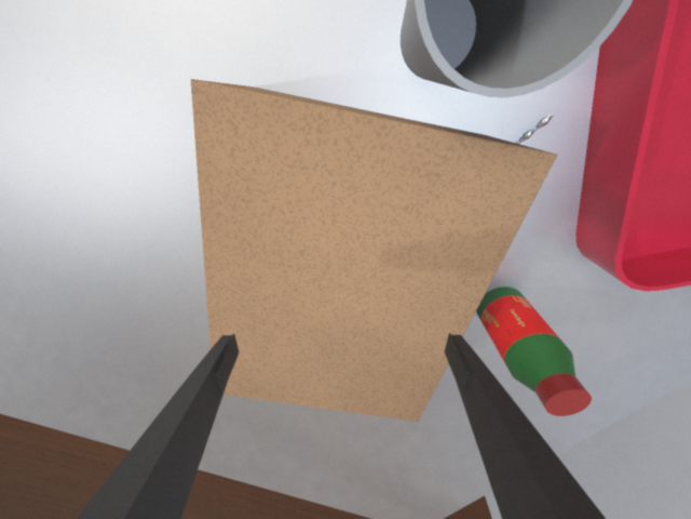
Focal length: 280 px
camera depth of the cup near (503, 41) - 153 millimeters
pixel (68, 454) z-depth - 1873 millimeters
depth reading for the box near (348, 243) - 165 millimeters
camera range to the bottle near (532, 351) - 218 millimeters
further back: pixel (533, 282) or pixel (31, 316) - pixel (31, 316)
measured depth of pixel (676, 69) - 191 millimeters
